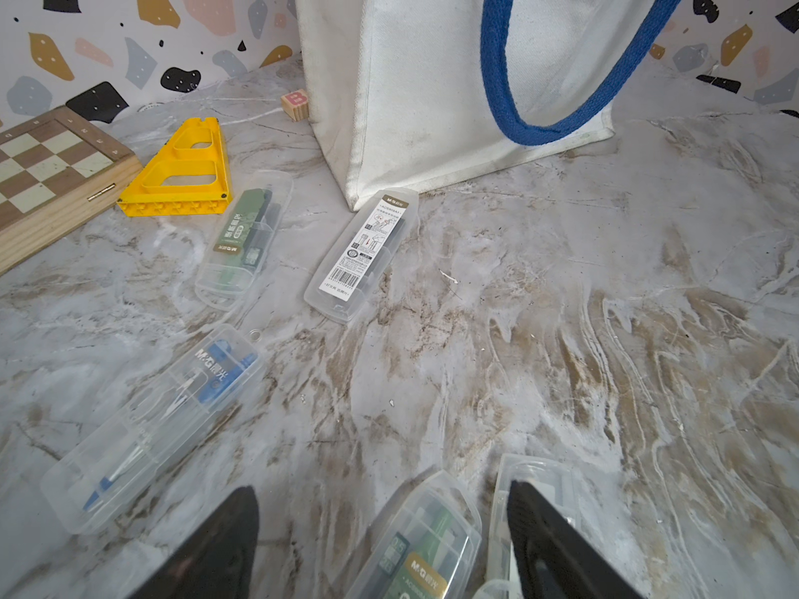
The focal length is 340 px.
Q1. Is the green case at x=245, y=238 to be moved right or left in the image to line up with the gripper, which stays still?
A1. Right.

Q2. Horizontally in the image, is the white-labelled case at x=361, y=253 on the left or the right of the blue compass case at x=156, y=425?
A2. Right.

Q3. Okay, so there's the green case at x=245, y=238. Is the green-labelled case at x=423, y=539 farther from the camera than that, or closer?
A3. Closer.

Q4. To head to the green-labelled case at x=423, y=539, should the green case at x=245, y=238 move down or up in the image?
A4. Down.

Q5. Which way along the image's horizontal axis does the green-labelled case at x=423, y=539 need to go to meet the green case at x=245, y=238? Reply with left or right.
A5. Left.

Q6. In the image, to move the green-labelled case at x=423, y=539 to the blue compass case at x=156, y=425, is the direction down or up?
A6. Up.

Q7. Is the green-labelled case at x=423, y=539 positioned nearer to the camera than the white-labelled case at x=361, y=253, or farther away from it? Answer with closer or farther.
A7. Closer.

Q8. The direction from the white-labelled case at x=361, y=253 to the green-labelled case at x=423, y=539 in the image: down or up?
A8. Down.

